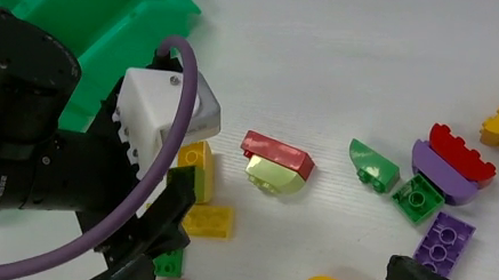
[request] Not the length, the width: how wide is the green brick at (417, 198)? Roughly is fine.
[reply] 3 centimeters
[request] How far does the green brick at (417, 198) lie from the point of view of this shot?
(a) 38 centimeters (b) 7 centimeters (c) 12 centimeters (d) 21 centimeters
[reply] a
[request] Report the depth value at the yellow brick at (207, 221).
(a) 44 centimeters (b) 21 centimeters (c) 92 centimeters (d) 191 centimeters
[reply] a
